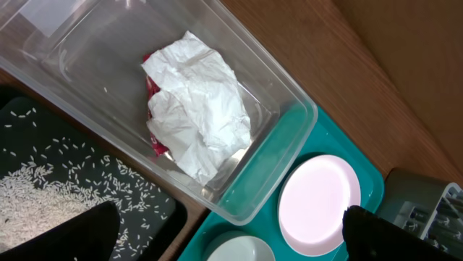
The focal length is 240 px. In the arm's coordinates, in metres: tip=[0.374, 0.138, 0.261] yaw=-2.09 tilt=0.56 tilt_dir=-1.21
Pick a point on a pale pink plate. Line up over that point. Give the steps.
Pale pink plate: at (320, 191)
Where the gripper would land: (167, 151)
Offset right in the image ~ 0.285 m
Offset up in the image ~ -0.090 m
Image right, in the arm's axes = (cos(yaw), sin(yaw)) = (cos(-2.09), sin(-2.09)) = (-0.496, -0.868)
Image up, in the arm's axes = (-sin(yaw), cos(yaw)) = (0.868, -0.496)
Move = offset right * image right + offset up * image up = 0.285 * (-0.496, -0.868) + (-0.090) * (0.868, -0.496) = (-0.219, -0.203) m
Target = tip + move = (0.374, 0.138) + (-0.219, -0.203) = (0.155, -0.065) m
Distance to move = sqrt((-0.219)**2 + (-0.203)**2) = 0.299 m
Already lined up (within 0.02 m)? 0.299 >= 0.02, so no
